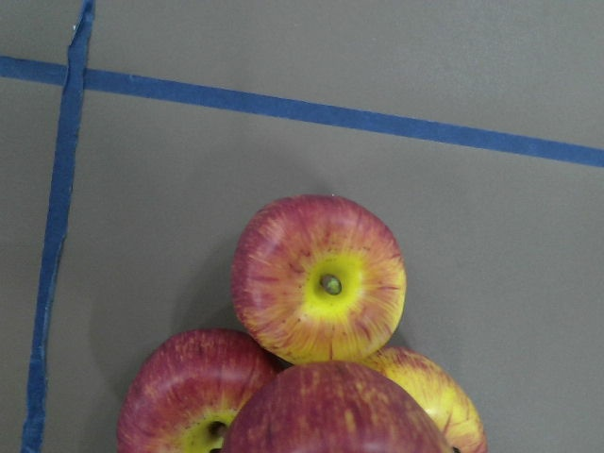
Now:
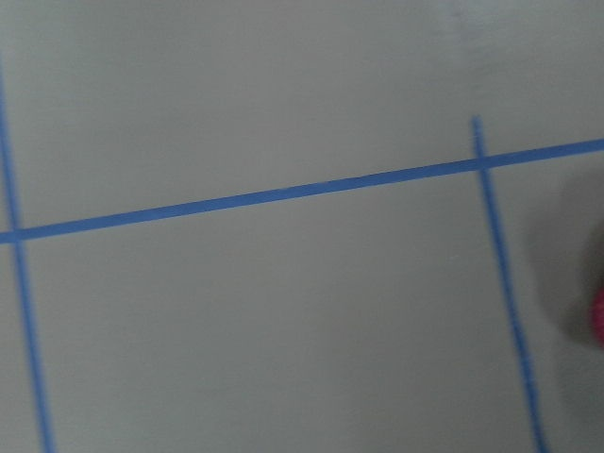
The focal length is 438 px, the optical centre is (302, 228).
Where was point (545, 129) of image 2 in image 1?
[203, 51]
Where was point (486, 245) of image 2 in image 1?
[45, 215]
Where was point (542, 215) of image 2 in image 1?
[154, 191]
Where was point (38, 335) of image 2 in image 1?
out of view
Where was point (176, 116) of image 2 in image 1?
out of view
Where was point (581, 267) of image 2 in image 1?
[193, 293]
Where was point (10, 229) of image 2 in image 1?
out of view
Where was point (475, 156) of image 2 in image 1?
[70, 58]
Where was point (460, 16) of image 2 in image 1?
out of view
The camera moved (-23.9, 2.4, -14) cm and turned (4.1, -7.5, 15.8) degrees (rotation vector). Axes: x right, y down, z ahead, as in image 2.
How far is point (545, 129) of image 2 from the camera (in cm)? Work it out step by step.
In image 1: (203, 51)
Lens distortion: small
Corrected for the turn = (203, 51) rotated by (-4.1, 7.5, -15.8) degrees = (225, 114)
Parallax in x = 225 - 545 = -320 px
Pixels from centre = 225 - 302 = -77 px
Depth = (focal length · move right - pixels from centre · move ahead) / parallax = (438 · (-23.9) - (-77) · (-14)) / (-320) = (-10468.2 - 1078) / (-320) = -11546.2 / (-320) = 36.1 cm
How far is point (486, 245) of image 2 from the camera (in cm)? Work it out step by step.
In image 1: (45, 215)
Lens distortion: small
Corrected for the turn = (45, 215) rotated by (-4.1, 7.5, -15.8) degrees = (125, 305)
Parallax in x = 125 - 486 = -361 px
Pixels from centre = 125 - 302 = -177 px
Depth = (focal length · move right - pixels from centre · move ahead) / parallax = (438 · (-23.9) - (-177) · (-14)) / (-361) = (-10468.2 - 2478) / (-361) = -12946.2 / (-361) = 35.9 cm
